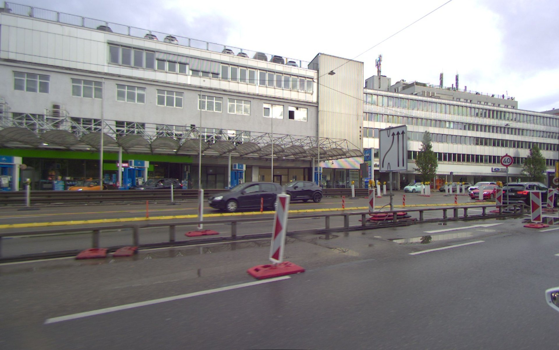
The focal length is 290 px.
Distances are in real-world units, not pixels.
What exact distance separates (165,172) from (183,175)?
1970mm

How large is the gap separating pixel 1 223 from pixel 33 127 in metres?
20.7

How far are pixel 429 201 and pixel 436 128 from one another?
140ft

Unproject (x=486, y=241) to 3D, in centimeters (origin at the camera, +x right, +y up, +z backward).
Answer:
(504, -153, -704)

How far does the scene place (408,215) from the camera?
37.1 ft

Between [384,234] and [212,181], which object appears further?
[212,181]

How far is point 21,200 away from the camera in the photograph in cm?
1729

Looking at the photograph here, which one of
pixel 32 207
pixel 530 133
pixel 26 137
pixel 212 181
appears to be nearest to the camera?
pixel 32 207

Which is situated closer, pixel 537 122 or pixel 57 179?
pixel 57 179

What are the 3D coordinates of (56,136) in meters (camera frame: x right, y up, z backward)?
(-18.37, 3.23, -23.43)

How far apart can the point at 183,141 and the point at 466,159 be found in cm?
6315

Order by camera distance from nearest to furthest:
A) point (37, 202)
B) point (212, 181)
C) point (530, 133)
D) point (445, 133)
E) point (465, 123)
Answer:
point (37, 202), point (212, 181), point (445, 133), point (465, 123), point (530, 133)

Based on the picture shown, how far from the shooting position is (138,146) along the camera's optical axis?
3204cm

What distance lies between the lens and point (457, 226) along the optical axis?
941cm

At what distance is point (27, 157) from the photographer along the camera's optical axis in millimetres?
28151

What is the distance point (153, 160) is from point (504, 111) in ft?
254

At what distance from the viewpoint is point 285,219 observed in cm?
490

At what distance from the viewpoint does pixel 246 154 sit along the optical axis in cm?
3444

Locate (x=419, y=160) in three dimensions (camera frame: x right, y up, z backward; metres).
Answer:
(23.98, 2.74, -49.84)

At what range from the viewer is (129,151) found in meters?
31.3

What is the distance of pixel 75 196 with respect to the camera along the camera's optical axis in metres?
18.5

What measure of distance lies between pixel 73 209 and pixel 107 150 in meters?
19.3

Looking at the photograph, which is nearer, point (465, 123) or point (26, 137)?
point (26, 137)
